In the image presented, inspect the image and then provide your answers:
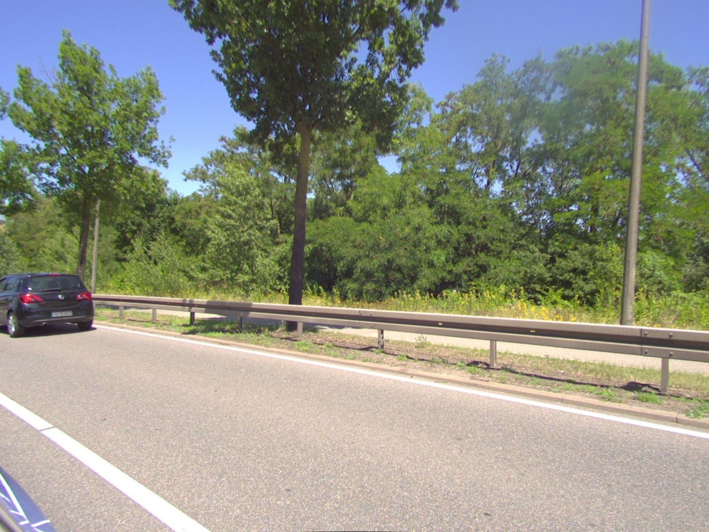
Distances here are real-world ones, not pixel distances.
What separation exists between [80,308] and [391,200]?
13.9m

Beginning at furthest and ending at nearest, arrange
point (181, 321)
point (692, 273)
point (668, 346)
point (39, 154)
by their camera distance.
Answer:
1. point (692, 273)
2. point (39, 154)
3. point (181, 321)
4. point (668, 346)

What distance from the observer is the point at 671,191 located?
16.7 meters

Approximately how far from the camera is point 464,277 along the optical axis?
68.4 feet

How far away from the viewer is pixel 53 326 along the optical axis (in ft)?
31.4

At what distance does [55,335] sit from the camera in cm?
1059

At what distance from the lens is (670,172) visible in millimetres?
15798

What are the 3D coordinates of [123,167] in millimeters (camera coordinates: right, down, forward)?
(-8890, -3678, 17020)

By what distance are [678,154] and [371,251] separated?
454 inches

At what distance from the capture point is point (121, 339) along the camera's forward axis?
10.3m

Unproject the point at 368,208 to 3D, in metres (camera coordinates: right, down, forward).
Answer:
(0.65, -2.63, 20.76)

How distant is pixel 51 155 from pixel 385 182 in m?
13.8

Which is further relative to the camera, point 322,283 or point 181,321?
point 322,283

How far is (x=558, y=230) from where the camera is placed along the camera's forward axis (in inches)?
737

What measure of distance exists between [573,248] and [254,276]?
51.0 ft

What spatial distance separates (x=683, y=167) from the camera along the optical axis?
16.4m

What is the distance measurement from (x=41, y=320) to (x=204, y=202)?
24.0 m

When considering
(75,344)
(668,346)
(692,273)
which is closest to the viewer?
(668,346)

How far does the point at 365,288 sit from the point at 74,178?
11.6 metres

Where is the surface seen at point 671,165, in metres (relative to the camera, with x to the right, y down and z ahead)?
(11.71, -3.60, 16.29)

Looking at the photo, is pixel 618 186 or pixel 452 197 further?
pixel 452 197

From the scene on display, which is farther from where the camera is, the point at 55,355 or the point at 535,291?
the point at 535,291

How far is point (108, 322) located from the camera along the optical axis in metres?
10.6
